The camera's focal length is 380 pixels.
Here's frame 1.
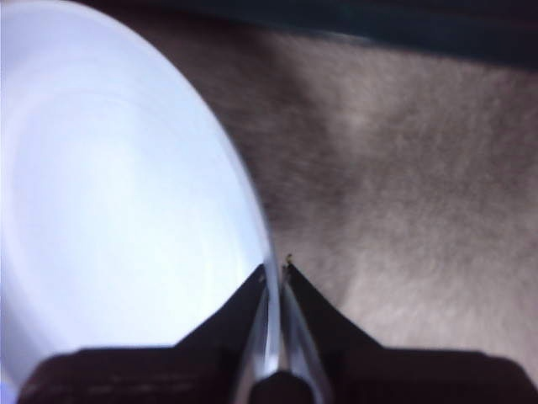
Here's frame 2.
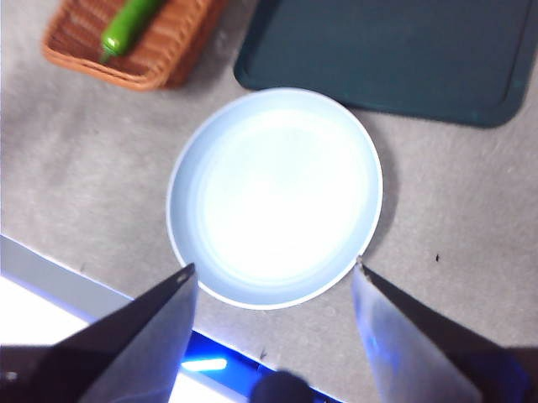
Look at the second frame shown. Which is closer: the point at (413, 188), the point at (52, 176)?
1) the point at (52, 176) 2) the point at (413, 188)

2) the point at (413, 188)

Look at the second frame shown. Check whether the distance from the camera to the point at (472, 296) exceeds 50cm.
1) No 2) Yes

1) No

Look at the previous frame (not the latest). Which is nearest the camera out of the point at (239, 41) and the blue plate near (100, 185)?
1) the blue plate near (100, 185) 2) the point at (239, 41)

2) the point at (239, 41)

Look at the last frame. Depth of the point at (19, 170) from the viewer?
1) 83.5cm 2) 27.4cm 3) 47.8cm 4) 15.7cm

3) 47.8cm

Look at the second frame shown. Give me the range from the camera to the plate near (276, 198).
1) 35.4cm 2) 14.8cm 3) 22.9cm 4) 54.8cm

1) 35.4cm

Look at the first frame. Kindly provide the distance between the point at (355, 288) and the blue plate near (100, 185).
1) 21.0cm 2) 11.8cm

2) 11.8cm

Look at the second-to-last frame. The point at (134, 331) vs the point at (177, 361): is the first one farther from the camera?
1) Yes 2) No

1) Yes

